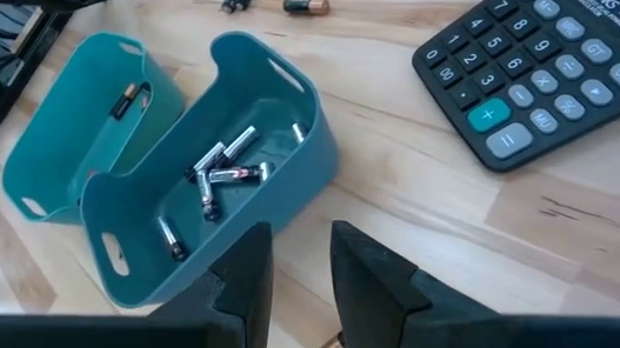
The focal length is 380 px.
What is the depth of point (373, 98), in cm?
31.0
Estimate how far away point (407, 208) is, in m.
0.264
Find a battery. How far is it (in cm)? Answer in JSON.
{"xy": [298, 6], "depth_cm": 37.9}
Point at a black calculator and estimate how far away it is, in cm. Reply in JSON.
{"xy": [525, 69], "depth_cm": 23.6}
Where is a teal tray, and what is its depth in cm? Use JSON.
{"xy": [78, 142], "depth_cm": 46.8}
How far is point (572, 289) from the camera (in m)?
0.204
